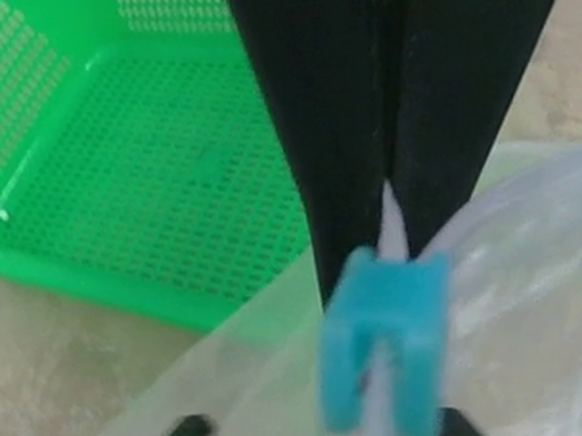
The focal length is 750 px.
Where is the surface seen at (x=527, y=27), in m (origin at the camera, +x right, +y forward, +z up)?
(0.027, 0.083, 0.021)

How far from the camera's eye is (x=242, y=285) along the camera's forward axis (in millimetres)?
423

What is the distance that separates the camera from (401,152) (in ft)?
0.305

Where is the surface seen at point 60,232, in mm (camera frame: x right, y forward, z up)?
(-152, 495, -9)

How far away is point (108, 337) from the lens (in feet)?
1.444

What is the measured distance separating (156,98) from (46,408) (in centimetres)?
22.6

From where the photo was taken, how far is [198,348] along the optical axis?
406 millimetres

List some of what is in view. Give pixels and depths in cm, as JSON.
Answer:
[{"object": "zipper", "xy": [381, 341], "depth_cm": 8.8}]

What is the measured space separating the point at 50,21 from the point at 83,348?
0.832 feet

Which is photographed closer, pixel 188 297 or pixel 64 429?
pixel 188 297

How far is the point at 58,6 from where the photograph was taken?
548mm

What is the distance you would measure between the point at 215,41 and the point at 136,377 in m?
0.251

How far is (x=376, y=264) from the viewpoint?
9.6cm

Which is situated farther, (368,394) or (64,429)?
(64,429)

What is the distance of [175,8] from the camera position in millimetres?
535

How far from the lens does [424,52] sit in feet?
0.281

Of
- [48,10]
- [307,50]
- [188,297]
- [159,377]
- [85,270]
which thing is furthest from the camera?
[48,10]

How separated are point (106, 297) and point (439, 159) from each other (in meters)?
0.258
